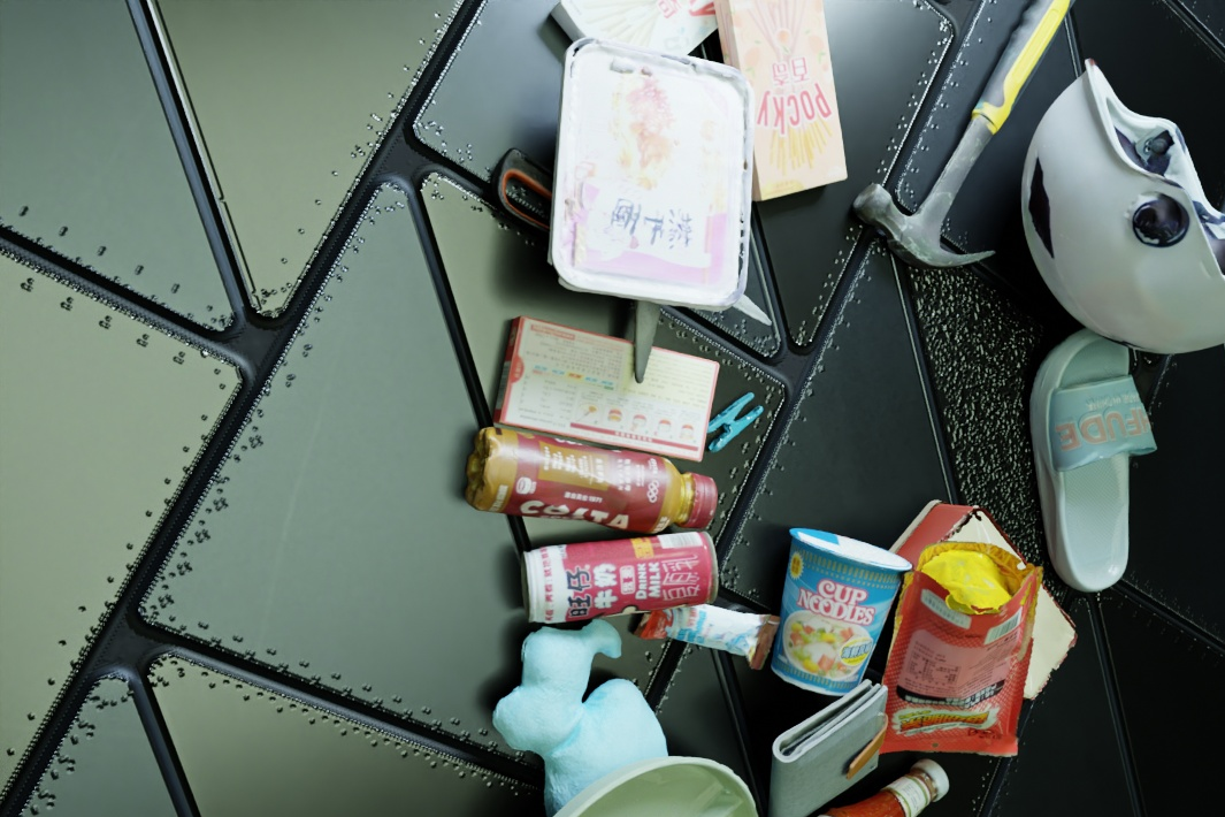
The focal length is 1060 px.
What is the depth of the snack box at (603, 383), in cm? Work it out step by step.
Edges: (501, 370), (711, 412)
Real span ~ 15.5 cm
Span in pixels = sqrt((711 - 501)**2 + (412 - 370)**2) = 214 px
Distance = focal length * real span / span in pixels = 1060 * 15.5 / 214 = 76.8 cm
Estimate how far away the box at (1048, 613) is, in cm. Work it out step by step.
Edges: (920, 511), (1060, 665)
Real span ~ 17.6 cm
Span in pixels = sqrt((1060 - 920)**2 + (665 - 511)**2) = 208 px
Distance = focal length * real span / span in pixels = 1060 * 17.6 / 208 = 89.7 cm
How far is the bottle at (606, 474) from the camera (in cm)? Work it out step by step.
Edges: (465, 465), (717, 503)
Real span ~ 18.0 cm
Span in pixels = sqrt((717 - 465)**2 + (503 - 465)**2) = 255 px
Distance = focal length * real span / span in pixels = 1060 * 18.0 / 255 = 74.8 cm
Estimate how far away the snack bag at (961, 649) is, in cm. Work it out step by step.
Edges: (971, 542), (945, 753)
Real span ~ 16.9 cm
Span in pixels = sqrt((971 - 945)**2 + (753 - 542)**2) = 213 px
Distance = focal length * real span / span in pixels = 1060 * 16.9 / 213 = 84.1 cm
